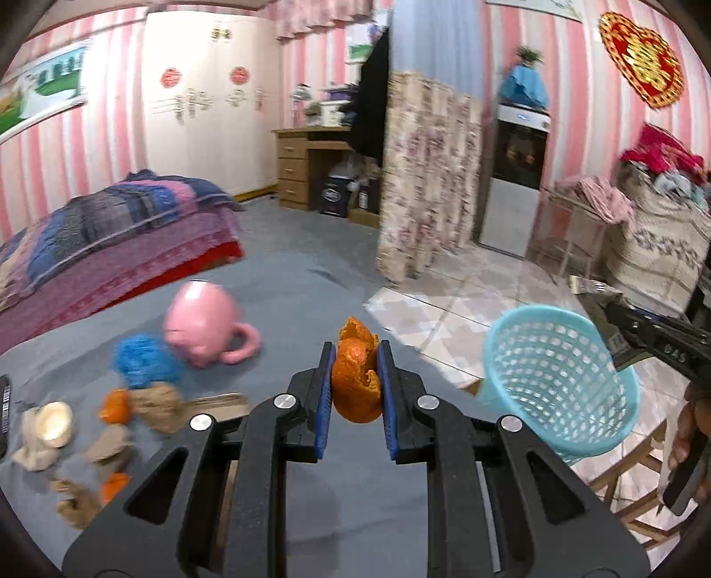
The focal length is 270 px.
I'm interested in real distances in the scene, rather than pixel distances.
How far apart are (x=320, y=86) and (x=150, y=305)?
2782 millimetres

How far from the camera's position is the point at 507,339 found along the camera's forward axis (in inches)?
14.05

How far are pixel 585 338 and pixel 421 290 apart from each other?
0.995 meters

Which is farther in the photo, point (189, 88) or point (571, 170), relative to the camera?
point (189, 88)

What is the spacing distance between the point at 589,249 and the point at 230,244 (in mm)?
2345

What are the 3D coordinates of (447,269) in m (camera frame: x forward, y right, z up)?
(1.488, 0.518, 0.074)

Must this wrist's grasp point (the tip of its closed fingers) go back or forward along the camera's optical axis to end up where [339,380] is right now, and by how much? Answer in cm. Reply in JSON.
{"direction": "back", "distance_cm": 4.2}

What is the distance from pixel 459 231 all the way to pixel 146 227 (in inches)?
63.61

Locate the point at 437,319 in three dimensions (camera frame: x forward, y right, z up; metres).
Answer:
(1.125, 0.348, -0.153)

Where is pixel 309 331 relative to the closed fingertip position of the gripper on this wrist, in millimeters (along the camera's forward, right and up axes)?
(186, -53, -22)

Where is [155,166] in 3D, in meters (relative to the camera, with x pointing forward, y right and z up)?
(1.756, -1.739, 1.014)

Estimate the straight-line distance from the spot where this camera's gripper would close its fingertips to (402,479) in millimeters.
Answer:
129

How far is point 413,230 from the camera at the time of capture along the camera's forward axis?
1172 millimetres

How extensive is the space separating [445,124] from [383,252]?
2.170 ft

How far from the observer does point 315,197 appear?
2.304 m

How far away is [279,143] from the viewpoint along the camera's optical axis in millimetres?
2168

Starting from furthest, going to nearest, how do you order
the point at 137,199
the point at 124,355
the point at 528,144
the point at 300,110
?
the point at 300,110 > the point at 528,144 > the point at 137,199 > the point at 124,355

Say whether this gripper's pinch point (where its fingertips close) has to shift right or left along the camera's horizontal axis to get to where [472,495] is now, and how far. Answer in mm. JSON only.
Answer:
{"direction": "right", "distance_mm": 24}

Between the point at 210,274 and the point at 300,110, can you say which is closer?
the point at 210,274

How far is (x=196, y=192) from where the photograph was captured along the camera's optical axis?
1014 mm

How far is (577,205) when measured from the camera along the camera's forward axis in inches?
45.55

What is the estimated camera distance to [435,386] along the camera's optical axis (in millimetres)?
252

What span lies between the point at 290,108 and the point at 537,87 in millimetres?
2428

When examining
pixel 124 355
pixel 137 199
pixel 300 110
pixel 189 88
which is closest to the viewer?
pixel 124 355

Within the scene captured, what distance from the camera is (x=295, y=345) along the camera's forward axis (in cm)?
29.5

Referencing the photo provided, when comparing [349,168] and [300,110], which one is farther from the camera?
[300,110]

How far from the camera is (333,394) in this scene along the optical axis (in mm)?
91
